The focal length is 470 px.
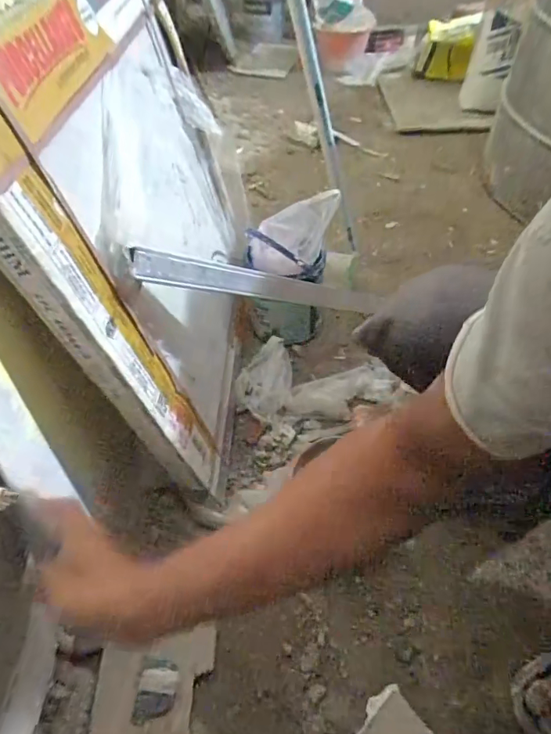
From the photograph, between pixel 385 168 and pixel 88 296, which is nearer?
pixel 88 296

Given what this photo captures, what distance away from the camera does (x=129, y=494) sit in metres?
0.675

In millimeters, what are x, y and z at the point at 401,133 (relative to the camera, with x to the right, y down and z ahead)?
(427, -795, 1613)

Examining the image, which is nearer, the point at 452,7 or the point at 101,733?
the point at 101,733

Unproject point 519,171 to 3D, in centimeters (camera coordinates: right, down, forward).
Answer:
(62.2, -49.9, 121.1)

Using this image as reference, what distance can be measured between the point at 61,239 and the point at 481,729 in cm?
70.0

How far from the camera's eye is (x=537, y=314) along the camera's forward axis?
261 millimetres

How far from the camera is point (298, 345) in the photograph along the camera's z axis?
3.094 ft

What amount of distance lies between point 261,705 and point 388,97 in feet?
5.866

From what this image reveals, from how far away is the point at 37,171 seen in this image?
382 millimetres

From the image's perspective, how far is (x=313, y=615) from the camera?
2.119ft

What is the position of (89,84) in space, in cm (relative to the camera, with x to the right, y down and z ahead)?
(-19.4, -29.5, 49.4)

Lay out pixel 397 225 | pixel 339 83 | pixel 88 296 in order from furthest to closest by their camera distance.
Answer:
pixel 339 83, pixel 397 225, pixel 88 296

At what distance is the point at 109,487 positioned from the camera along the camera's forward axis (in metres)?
0.670

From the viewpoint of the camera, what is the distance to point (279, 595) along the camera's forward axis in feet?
2.154

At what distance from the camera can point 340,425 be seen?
823mm

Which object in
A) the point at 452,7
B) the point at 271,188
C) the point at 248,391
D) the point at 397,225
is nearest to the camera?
the point at 248,391

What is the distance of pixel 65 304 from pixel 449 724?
0.636 metres

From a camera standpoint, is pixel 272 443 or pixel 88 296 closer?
pixel 88 296

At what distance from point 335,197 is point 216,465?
0.472 meters

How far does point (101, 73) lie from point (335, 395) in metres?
0.593

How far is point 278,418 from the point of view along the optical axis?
2.734 feet

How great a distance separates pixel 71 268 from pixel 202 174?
18.00 inches
